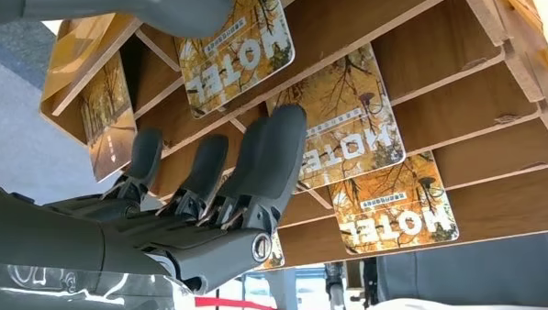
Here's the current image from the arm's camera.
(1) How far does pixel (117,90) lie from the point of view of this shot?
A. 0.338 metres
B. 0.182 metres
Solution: B. 0.182 metres
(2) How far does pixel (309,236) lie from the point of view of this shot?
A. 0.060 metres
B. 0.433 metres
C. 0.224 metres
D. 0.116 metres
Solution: C. 0.224 metres
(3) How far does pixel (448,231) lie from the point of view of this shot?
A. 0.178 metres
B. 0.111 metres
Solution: A. 0.178 metres
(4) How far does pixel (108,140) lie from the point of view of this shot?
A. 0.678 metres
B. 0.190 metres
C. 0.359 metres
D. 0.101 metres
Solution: B. 0.190 metres
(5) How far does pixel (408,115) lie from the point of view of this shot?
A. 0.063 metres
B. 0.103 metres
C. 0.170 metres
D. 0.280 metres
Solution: C. 0.170 metres
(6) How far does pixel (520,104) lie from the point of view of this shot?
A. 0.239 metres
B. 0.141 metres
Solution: B. 0.141 metres
